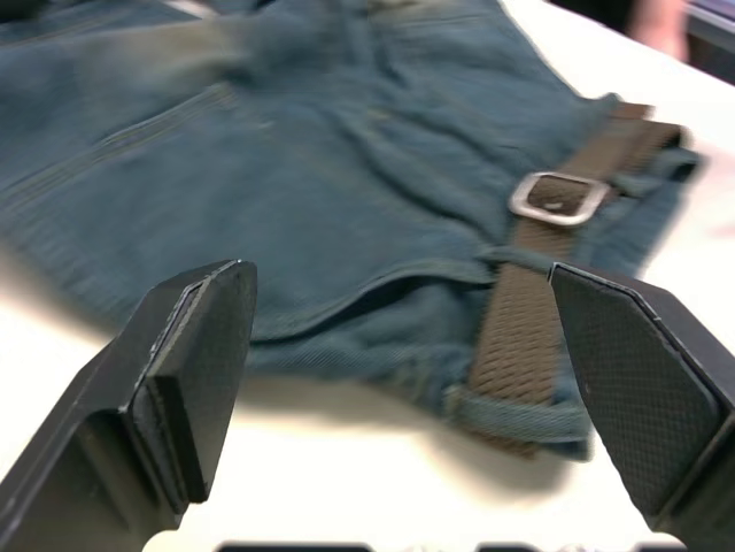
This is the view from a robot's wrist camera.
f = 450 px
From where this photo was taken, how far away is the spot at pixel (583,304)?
Looks like 8.7 cm.
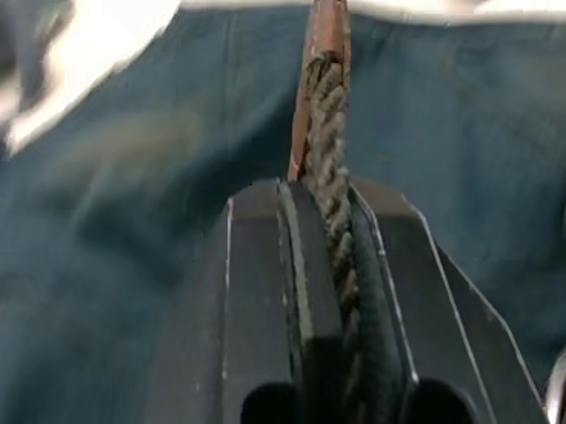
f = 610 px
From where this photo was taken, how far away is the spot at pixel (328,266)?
Looks like 6.7 cm.
